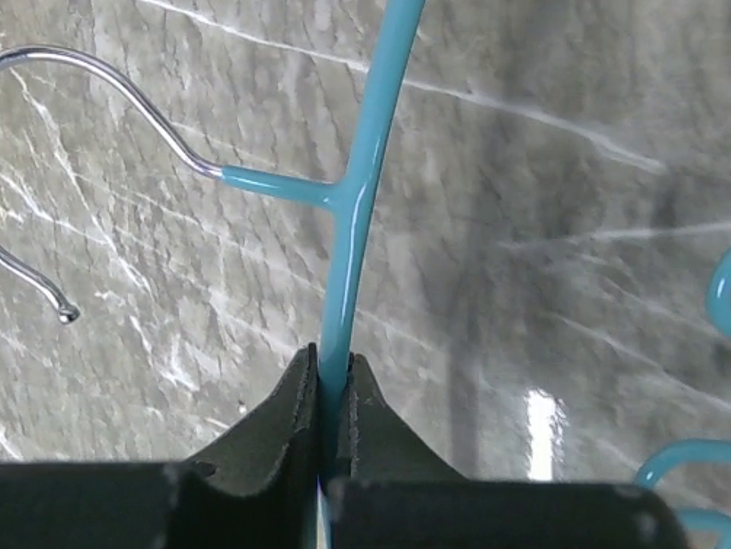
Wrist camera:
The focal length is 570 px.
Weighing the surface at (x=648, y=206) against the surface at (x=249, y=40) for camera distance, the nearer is the surface at (x=648, y=206).
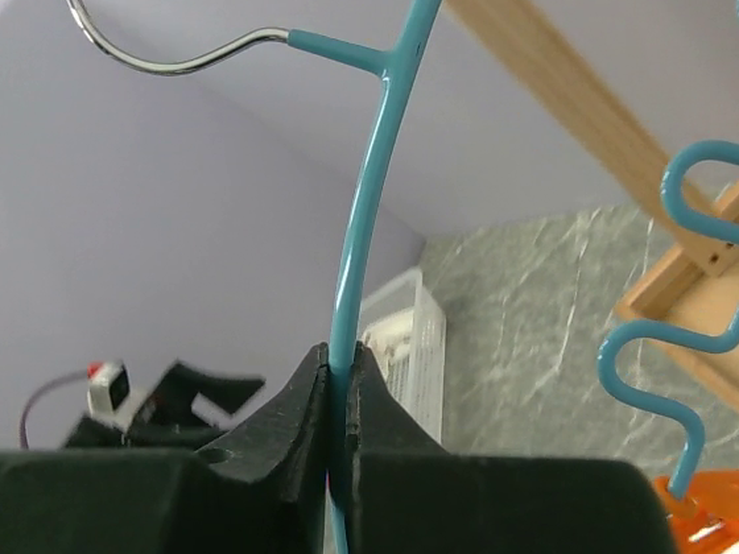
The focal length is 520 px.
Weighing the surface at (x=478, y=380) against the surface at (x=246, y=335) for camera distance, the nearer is the surface at (x=478, y=380).
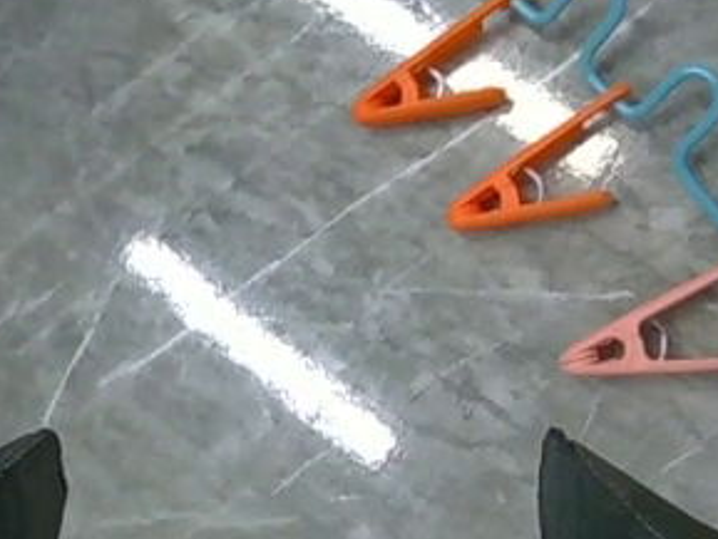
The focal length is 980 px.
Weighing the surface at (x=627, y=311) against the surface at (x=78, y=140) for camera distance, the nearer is the surface at (x=627, y=311).
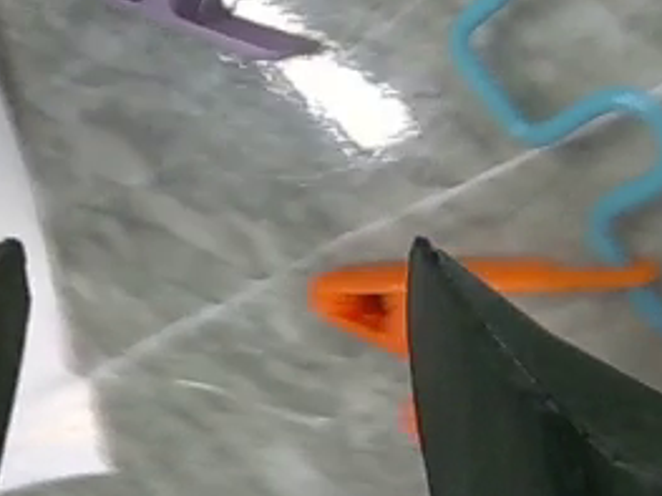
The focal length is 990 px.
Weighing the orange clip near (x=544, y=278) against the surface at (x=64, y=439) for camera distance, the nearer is the orange clip near (x=544, y=278).
